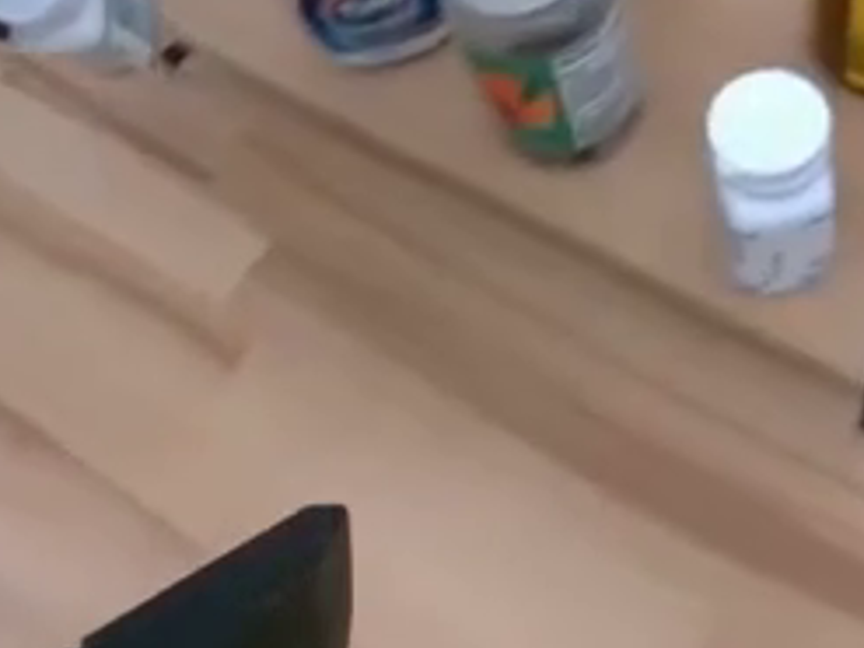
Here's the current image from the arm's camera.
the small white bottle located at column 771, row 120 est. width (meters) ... 0.04
